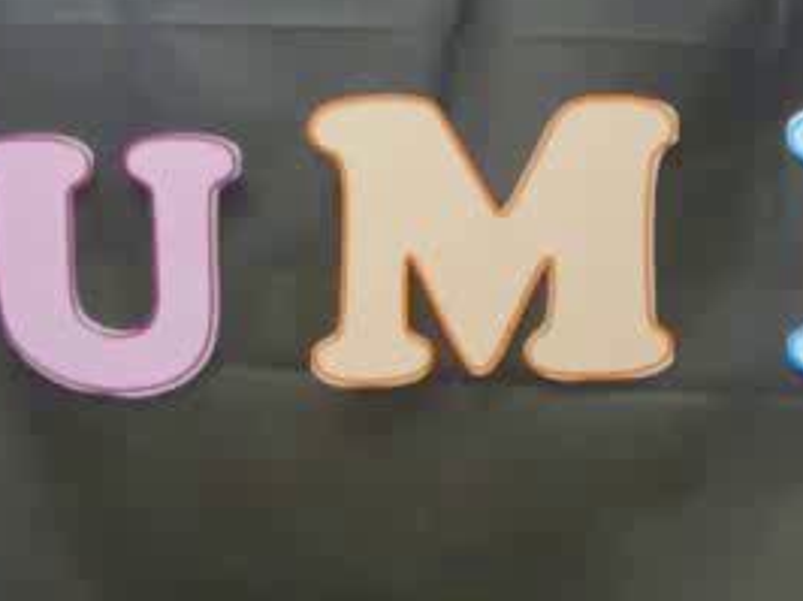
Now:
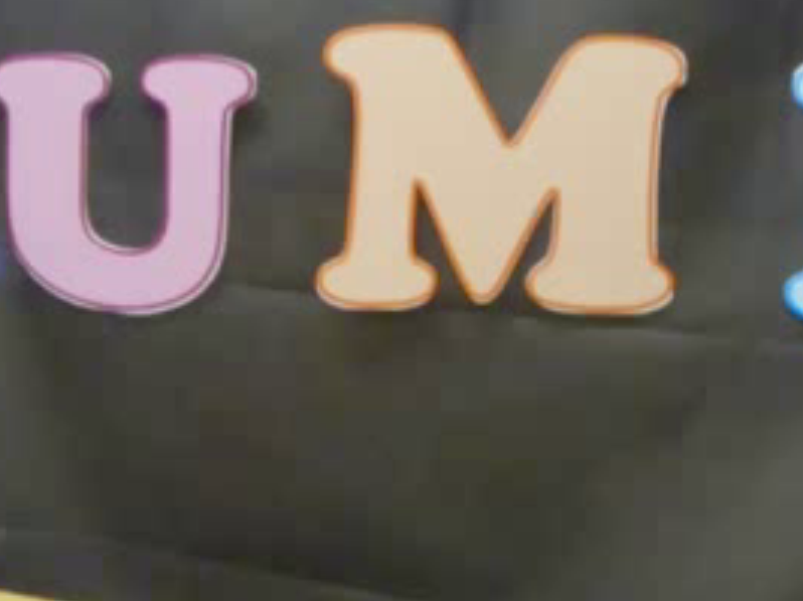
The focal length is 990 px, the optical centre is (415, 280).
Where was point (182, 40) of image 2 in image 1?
[164, 117]
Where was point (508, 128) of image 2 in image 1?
[499, 196]
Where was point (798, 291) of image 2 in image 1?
[801, 345]
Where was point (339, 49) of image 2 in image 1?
[323, 122]
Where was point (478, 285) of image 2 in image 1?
[475, 357]
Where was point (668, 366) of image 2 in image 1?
[672, 427]
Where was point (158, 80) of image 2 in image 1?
[141, 159]
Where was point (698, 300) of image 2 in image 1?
[700, 360]
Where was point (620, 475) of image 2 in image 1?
[629, 539]
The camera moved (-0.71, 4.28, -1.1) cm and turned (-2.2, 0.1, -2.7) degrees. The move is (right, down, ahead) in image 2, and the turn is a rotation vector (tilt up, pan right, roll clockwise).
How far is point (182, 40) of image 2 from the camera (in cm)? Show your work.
In image 1: (164, 117)
Lens distortion: too large to triangulate
Depth by eye ≈ 99.2 cm
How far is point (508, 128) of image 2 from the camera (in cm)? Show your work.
In image 1: (499, 196)
Lens distortion: too large to triangulate
Depth by eye ≈ 94.1 cm
